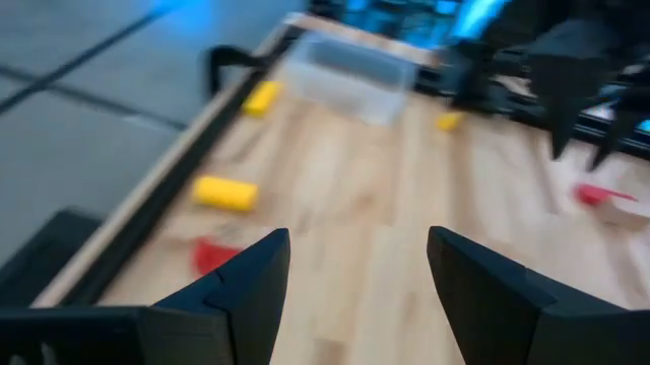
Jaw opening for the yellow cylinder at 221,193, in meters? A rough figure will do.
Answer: Around 0.03 meters
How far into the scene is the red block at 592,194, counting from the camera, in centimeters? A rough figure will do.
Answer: Around 49 centimeters
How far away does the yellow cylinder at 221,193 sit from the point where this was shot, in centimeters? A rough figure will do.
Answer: Around 36 centimeters
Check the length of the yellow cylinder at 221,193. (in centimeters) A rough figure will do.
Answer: Around 7 centimeters
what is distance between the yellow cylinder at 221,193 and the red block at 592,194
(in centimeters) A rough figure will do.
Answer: Around 53 centimeters
